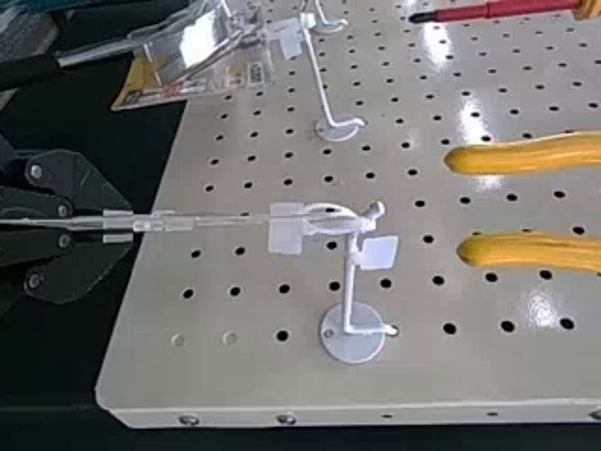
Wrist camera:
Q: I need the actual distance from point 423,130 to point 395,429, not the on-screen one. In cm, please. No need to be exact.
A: 21
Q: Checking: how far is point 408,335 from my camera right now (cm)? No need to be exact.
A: 21
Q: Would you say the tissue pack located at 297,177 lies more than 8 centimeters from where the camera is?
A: not found
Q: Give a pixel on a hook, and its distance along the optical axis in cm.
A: 350,286, 17 centimeters
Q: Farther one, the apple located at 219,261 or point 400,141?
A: not in the image
